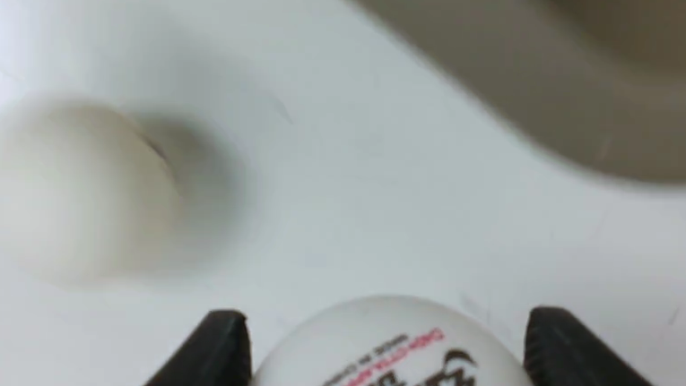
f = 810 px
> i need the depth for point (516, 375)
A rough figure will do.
I'd estimate 0.10 m.
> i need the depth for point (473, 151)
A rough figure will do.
I'd estimate 0.19 m.
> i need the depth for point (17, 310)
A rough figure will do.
I'd estimate 0.19 m.
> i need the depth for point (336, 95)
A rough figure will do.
I'd estimate 0.19 m.
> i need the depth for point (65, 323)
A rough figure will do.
I'd estimate 0.20 m.
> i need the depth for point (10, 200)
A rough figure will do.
I'd estimate 0.17 m.
